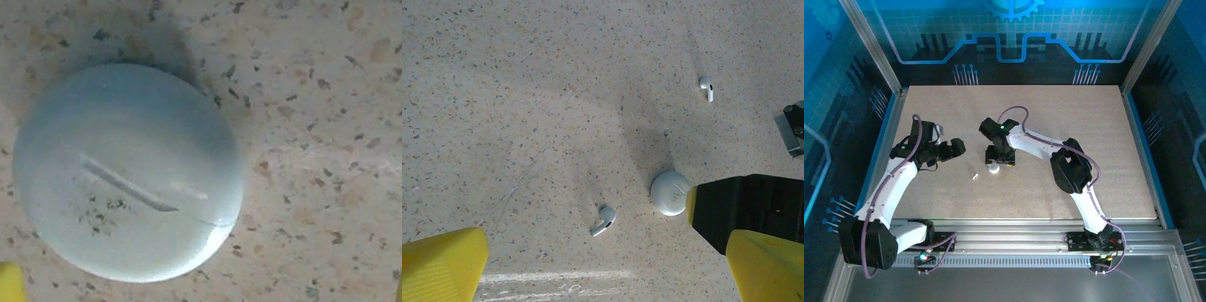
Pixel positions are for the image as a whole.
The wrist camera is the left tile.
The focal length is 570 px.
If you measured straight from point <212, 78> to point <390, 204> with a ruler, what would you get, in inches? 1.9 in
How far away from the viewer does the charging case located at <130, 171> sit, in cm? 11.2 cm
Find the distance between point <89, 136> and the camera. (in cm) 11.0 cm
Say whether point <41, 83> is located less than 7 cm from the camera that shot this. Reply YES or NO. NO
